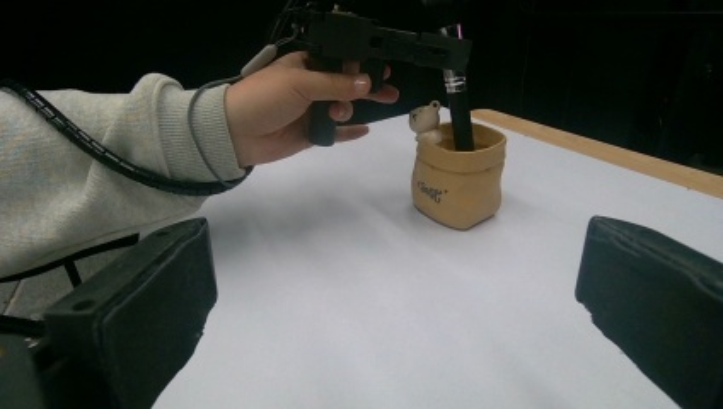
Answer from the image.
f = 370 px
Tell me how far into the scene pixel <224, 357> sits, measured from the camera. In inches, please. 9 inches.
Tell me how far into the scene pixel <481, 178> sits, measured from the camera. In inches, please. 12 inches.
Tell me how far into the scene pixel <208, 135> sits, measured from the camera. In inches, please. 11 inches.
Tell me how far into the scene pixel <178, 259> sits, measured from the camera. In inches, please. 3 inches.
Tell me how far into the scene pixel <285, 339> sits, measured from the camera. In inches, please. 10 inches.
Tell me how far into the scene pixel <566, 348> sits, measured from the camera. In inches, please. 9 inches.
